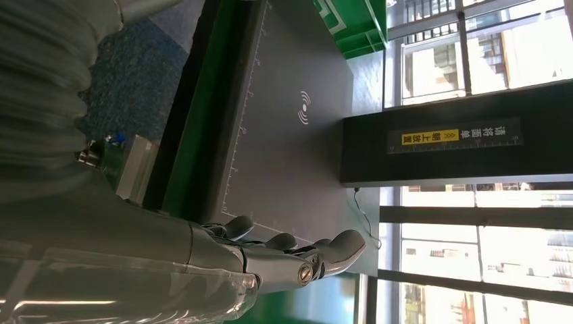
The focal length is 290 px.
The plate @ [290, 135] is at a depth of 16.8 in.
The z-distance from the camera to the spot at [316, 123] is 19.8 in.
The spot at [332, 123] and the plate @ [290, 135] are 6.5 in apart.
